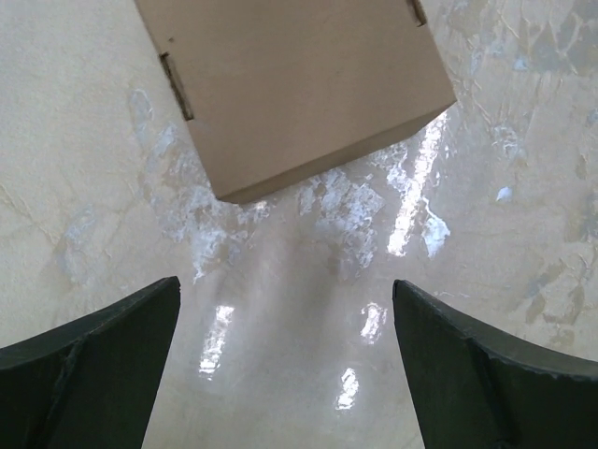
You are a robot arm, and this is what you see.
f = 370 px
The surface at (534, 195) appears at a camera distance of 217 millimeters.
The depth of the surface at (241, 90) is 152 millimeters.
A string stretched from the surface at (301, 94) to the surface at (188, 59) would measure 49 millimeters.
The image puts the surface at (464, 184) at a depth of 216 millimeters.
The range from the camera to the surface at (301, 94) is 152 millimeters.
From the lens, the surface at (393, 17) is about 151 millimeters away.
